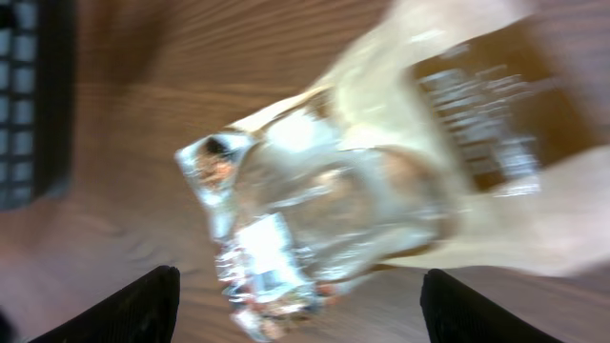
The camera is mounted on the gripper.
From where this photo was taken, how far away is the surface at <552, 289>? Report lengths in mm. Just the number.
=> 144
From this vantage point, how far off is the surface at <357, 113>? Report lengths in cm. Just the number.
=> 19.0
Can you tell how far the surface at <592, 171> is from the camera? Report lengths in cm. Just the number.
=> 13.6
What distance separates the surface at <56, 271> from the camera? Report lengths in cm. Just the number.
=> 44.0
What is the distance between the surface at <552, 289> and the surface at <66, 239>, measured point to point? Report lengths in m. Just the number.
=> 0.523
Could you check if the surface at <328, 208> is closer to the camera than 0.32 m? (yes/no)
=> Yes.
